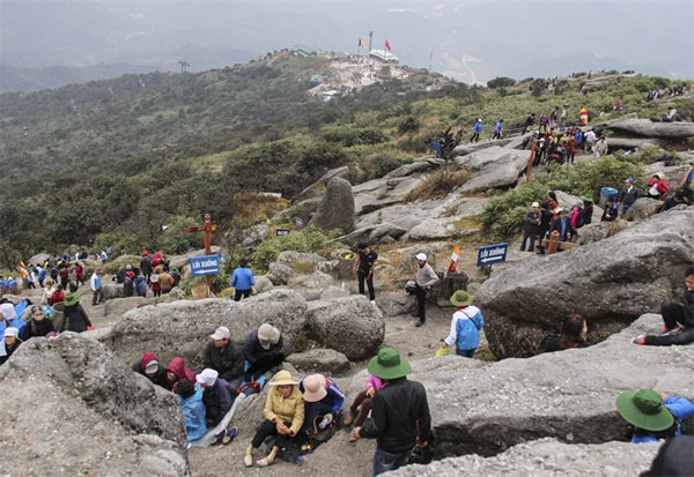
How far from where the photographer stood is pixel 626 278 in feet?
23.1

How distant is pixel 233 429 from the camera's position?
22.2 ft

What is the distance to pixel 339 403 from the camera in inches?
256

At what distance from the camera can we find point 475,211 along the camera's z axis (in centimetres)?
1830

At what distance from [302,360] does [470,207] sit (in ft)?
39.7

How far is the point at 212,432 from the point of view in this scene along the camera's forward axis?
22.3ft

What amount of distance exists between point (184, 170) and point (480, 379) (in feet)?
154

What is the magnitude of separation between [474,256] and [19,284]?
22848 mm

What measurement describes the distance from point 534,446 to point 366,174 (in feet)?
84.0

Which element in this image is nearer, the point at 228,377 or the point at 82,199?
the point at 228,377

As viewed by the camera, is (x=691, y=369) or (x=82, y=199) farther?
(x=82, y=199)

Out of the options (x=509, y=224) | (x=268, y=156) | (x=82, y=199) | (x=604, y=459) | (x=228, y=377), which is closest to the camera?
(x=604, y=459)

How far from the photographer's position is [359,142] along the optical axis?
40688 millimetres

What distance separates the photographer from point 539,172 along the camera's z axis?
21859 millimetres

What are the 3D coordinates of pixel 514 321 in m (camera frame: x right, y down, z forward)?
(2.71, 1.35, 7.95)

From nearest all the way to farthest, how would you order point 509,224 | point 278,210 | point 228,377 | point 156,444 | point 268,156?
point 156,444
point 228,377
point 509,224
point 278,210
point 268,156

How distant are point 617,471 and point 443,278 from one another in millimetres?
8229

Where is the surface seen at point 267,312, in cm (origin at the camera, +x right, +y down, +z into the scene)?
(-144, 134, 891)

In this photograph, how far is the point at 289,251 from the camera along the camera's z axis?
16.7 m

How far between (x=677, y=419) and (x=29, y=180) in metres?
82.4

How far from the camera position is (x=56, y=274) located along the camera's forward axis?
23.2m

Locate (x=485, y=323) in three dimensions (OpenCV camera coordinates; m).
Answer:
(2.36, 1.46, 8.36)
